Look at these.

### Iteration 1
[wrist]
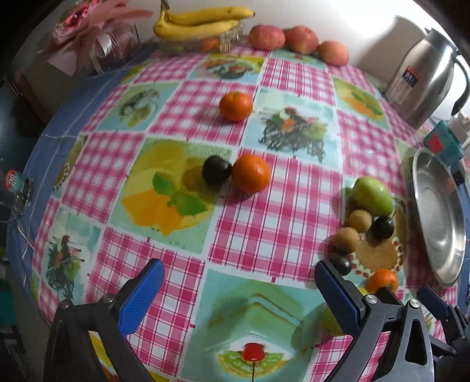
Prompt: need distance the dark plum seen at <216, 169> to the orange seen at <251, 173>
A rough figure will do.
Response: 3 centimetres

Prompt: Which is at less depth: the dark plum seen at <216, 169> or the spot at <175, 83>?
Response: the dark plum seen at <216, 169>

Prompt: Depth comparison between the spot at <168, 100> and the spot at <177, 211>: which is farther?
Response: the spot at <168, 100>


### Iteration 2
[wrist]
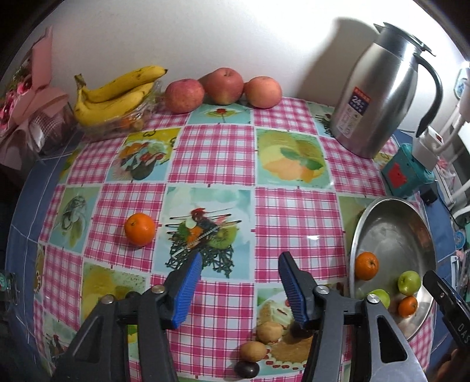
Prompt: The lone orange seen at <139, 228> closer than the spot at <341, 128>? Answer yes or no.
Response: yes

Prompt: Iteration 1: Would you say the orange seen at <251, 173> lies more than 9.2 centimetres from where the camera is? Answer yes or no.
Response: yes

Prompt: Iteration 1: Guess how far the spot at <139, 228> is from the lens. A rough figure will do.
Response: 16 centimetres


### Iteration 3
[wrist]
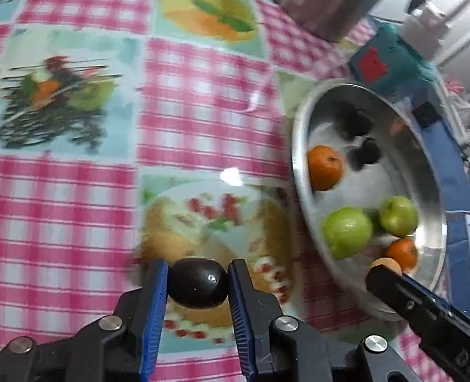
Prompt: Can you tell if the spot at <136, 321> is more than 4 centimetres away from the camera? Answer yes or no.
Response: yes

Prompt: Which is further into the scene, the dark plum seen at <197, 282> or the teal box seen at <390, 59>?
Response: the teal box

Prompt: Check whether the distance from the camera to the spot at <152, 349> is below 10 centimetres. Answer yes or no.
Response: yes

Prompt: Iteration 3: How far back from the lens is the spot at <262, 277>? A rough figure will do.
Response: 20 centimetres

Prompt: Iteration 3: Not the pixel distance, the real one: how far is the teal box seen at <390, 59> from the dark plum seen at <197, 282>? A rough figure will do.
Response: 33 centimetres


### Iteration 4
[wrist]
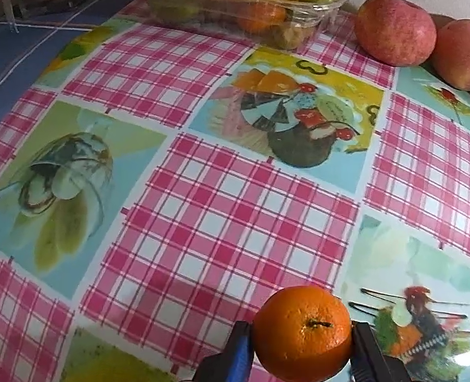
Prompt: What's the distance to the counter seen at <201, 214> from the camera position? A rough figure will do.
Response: 17 centimetres

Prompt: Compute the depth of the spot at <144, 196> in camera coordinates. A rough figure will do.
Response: 18 centimetres

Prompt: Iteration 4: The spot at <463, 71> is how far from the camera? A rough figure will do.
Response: 23 centimetres

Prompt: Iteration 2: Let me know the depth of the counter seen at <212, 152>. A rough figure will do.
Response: 26 centimetres

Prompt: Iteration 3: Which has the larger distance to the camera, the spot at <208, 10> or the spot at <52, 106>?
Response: the spot at <208, 10>

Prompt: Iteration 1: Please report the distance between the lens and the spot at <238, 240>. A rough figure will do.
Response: 16 centimetres

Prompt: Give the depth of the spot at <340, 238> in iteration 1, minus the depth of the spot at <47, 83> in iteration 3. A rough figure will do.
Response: -3 centimetres

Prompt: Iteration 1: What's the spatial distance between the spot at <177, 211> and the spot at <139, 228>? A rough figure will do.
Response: 5 centimetres

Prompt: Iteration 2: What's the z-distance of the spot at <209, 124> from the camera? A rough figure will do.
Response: 29 centimetres

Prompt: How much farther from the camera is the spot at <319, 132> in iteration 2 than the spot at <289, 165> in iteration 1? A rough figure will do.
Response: 12 centimetres

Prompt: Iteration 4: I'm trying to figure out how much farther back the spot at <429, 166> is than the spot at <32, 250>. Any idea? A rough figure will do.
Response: 3 centimetres

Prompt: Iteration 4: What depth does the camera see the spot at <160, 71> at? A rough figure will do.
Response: 23 centimetres

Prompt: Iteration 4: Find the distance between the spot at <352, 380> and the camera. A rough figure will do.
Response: 13 centimetres

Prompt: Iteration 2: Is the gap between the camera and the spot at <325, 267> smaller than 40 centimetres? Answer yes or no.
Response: yes

